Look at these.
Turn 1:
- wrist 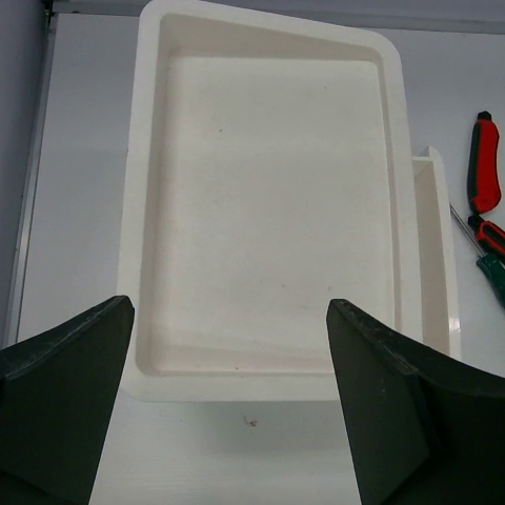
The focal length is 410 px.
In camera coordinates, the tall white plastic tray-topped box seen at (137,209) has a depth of 25.0 centimeters.
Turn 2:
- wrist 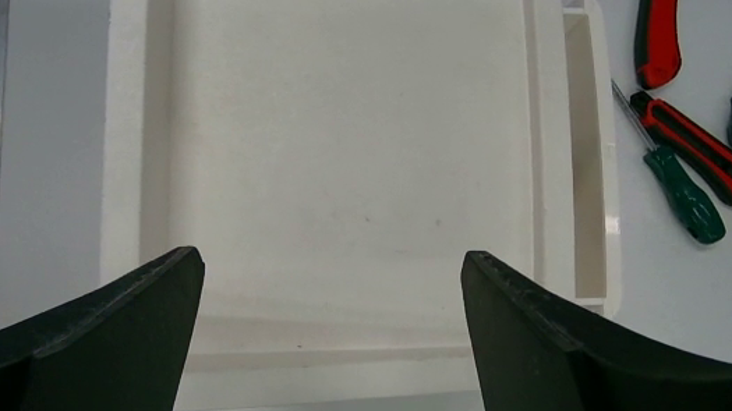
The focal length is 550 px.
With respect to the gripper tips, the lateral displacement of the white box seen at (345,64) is 0.2 centimeters to the right.
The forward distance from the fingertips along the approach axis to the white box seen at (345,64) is 12.2 centimeters.
